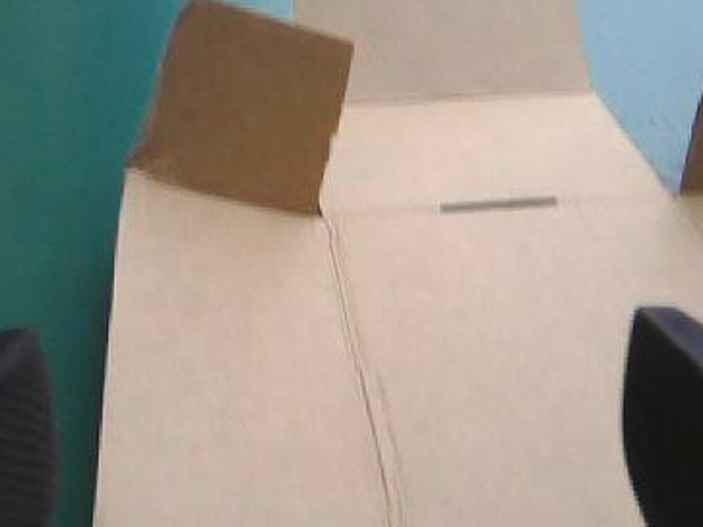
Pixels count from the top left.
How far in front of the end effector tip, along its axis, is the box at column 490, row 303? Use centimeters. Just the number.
26.7
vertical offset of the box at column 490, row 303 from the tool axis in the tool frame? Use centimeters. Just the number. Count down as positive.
14.6
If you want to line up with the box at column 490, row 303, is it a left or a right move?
right
